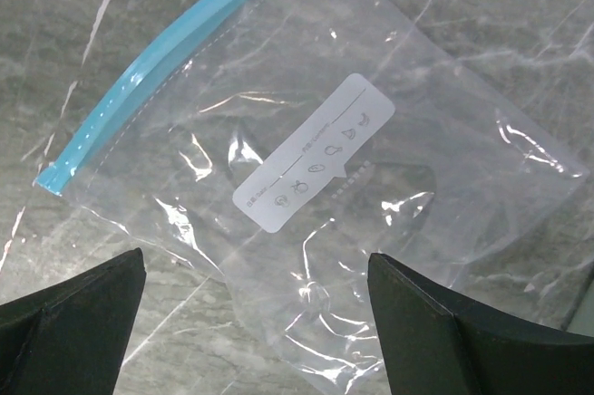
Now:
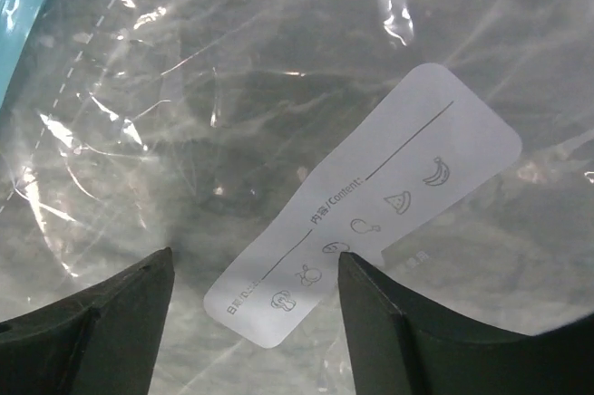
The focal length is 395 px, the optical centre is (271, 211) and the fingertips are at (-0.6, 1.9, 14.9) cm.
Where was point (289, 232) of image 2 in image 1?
[286, 157]
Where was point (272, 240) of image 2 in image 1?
[275, 163]
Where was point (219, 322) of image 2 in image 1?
[241, 211]
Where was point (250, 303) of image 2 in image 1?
[261, 201]
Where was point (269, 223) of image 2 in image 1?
[275, 155]
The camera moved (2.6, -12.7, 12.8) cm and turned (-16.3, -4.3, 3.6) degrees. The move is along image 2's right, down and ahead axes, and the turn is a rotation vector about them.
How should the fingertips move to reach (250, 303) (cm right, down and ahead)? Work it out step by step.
Match in image 1: (261, 201)
Lens distortion: small
Without the rotation = (261, 201) rotated by (16.3, 4.3, -3.6) degrees = (287, 84)
Disparity in y = 84 - 303 = -219 px
Pixels from centre = 84 - 211 = -127 px
Depth = (focal length * move down - pixels from centre * move ahead) / disparity = (395 * (-12.7) - (-127) * 12.8) / (-219) = (-5016.5 - (-1625.6)) / (-219) = -3390.9 / (-219) = 15.5 cm
Right of the camera = (x - centre x) * depth / focal length = (250 - 271) * 15.5 / 395 = -0.8 cm
Down from the camera = (y - centre y) * depth / focal length = (303 - 211) * 15.5 / 395 = 3.6 cm
Offset = (right, down, depth) - fingertips = (-0.8, 3.6, 15.5) - (-0.6, 1.9, 14.9) = (-0.2, 1.7, 0.6) cm
If I closed now, would that point be between the fingertips? maybe
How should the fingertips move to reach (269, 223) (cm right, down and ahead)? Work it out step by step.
Match in image 1: (275, 155)
Lens distortion: small
Without the rotation = (275, 155) rotated by (16.3, 4.3, -3.6) degrees = (299, 31)
Disparity in y = 31 - 223 = -192 px
Pixels from centre = 31 - 211 = -180 px
Depth = (focal length * move down - pixels from centre * move ahead) / disparity = (395 * (-12.7) - (-180) * 12.8) / (-192) = (-5016.5 - (-2304)) / (-192) = -2712.5 / (-192) = 14.1 cm
Right of the camera = (x - centre x) * depth / focal length = (269 - 271) * 14.1 / 395 = -0.1 cm
Down from the camera = (y - centre y) * depth / focal length = (223 - 211) * 14.1 / 395 = 0.4 cm
Offset = (right, down, depth) - fingertips = (-0.1, 0.4, 14.1) - (-0.6, 1.9, 14.9) = (0.5, -1.5, -0.8) cm
If I closed now, would that point be between the fingertips? maybe
